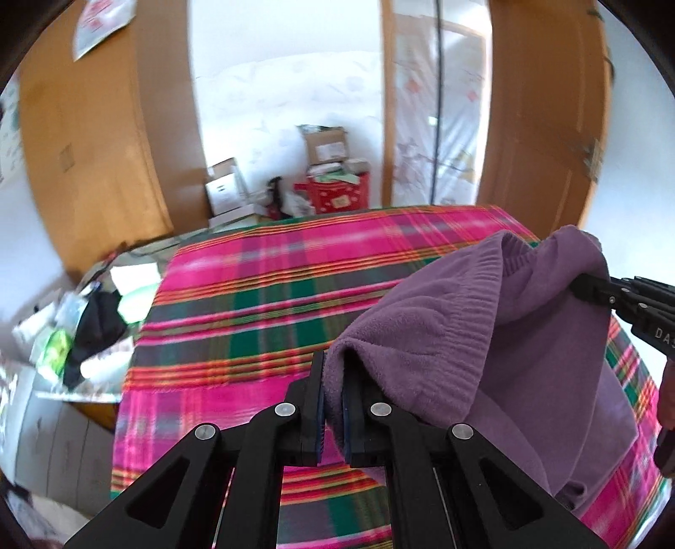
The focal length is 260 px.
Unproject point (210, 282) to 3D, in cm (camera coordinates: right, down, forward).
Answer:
(-19.5, -1.2, 37.3)

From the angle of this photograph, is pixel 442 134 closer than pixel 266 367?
No

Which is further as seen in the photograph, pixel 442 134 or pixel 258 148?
pixel 442 134

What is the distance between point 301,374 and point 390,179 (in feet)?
4.520

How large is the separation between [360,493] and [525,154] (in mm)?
1636

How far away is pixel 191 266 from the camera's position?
1.320ft

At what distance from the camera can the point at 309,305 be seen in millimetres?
330

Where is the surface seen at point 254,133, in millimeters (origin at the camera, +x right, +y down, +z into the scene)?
(-421, -804, 1119)

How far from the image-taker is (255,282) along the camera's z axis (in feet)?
1.202

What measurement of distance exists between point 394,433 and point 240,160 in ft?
4.771

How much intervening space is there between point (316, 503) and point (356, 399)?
6.20 inches

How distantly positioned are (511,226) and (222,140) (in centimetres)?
134.4

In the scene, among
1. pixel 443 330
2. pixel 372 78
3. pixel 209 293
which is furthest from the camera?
pixel 372 78

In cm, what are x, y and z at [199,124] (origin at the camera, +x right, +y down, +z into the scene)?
(-70.8, -85.6, 101.2)

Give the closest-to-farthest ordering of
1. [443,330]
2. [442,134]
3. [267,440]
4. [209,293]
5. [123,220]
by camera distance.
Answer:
[267,440]
[443,330]
[209,293]
[123,220]
[442,134]

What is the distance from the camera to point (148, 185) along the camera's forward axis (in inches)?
27.28

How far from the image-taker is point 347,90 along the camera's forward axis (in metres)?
1.015

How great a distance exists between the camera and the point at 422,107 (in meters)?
1.304

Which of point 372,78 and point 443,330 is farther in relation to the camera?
point 372,78

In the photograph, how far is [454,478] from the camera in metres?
0.052

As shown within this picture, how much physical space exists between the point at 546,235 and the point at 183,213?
1.710 meters

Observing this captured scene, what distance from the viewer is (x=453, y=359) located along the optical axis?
106mm

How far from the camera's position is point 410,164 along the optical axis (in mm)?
1567
